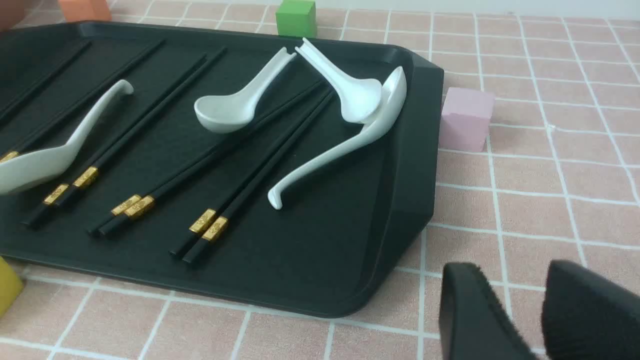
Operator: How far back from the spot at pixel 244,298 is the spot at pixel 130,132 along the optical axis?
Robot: I'd say 0.129 meters.
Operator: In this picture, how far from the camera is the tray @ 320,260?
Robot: 0.282 meters, roughly.
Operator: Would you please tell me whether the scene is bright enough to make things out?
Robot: Yes, the scene is lit well enough to see the objects clearly.
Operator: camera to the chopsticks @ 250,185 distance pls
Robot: I'd say 0.330 meters.
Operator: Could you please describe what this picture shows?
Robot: Eating utensils lie in a dark container on a pinkish surface with a pale grid pattern, with some colourful blocks around it and dark gripper fingers at the lower right.
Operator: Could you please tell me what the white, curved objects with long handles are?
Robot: They are spoons.
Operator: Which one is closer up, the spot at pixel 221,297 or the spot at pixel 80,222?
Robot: The spot at pixel 221,297 is closer.
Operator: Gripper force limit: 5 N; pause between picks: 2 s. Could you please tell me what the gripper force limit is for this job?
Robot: The gripper force limit is 5 N.
